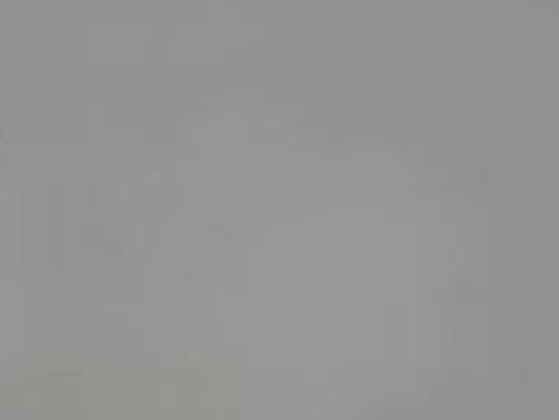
[request] Tell me the distance between the camera and point x=438, y=120. In centimeters, please.
[reply] 34.3 centimeters
[request] Tell me the distance between the camera and point x=312, y=92. In centimeters, please.
[reply] 34.8 centimeters
[request] Tell me the distance between the camera and point x=104, y=117. In centimeters, please.
[reply] 32.4 centimeters
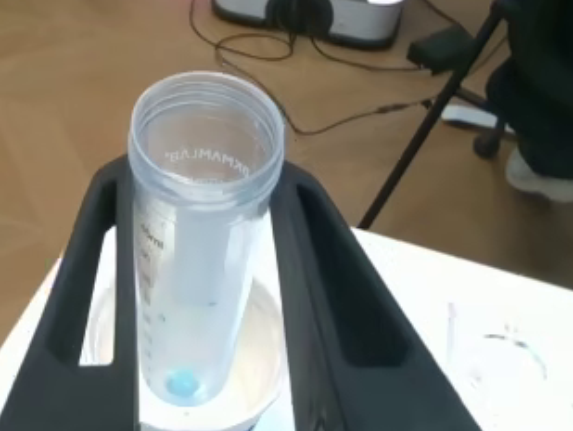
[request] Tell me the distance between the camera and point x=221, y=13. In centimeters, please.
[reply] 189.1 centimeters
[request] Tell me the distance between the camera and point x=45, y=47. In centimeters, please.
[reply] 165.2 centimeters
[request] Tell me the distance between the camera and point x=273, y=331. In centimeters, please.
[reply] 22.6 centimeters
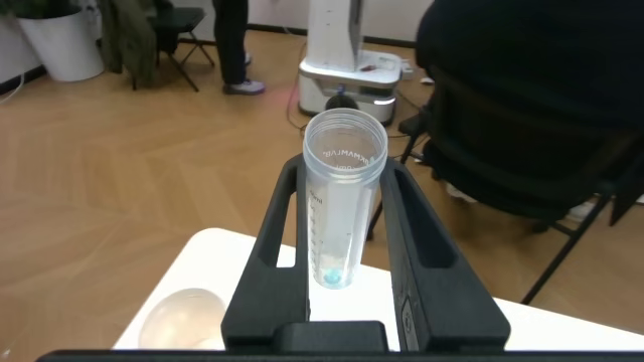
[request] Tell me the distance between the camera and point x=91, y=255. In centimeters, please.
[reply] 122.0 centimeters
[request] Tell me the distance between the camera and point x=43, y=282. In centimeters, please.
[reply] 114.0 centimeters
[request] Tell me the distance between the camera and point x=179, y=84. In centimeters, please.
[reply] 222.9 centimeters
